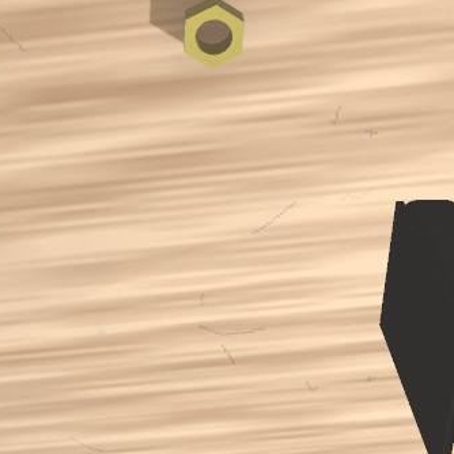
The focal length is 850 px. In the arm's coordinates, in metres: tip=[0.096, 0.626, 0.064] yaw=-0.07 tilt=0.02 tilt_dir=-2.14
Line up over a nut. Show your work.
Nut: at (219, 49)
Where the gripper would land: (161, 22)
Gap right in the image ~ 0.015 m
Gap up in the image ~ -0.006 m
Image right, in the arm's axes = (cos(yaw), sin(yaw)) = (cos(-0.07), sin(-0.07)) = (0.998, -0.070)
Image up, in the arm's axes = (-sin(yaw), cos(yaw)) = (0.070, 0.998)
Move = gap right * image right + gap up * image up = 0.015 * (0.998, -0.070) + (-0.006) * (0.070, 0.998) = (0.015, -0.007) m
New position = tip + move = (0.096, 0.626) + (0.015, -0.007) = (0.111, 0.619) m
Distance to move = sqrt(0.015**2 + (-0.007)**2) = 0.017 m
Lined up before moving (within 0.02 m)? 0.017 < 0.02, so yes
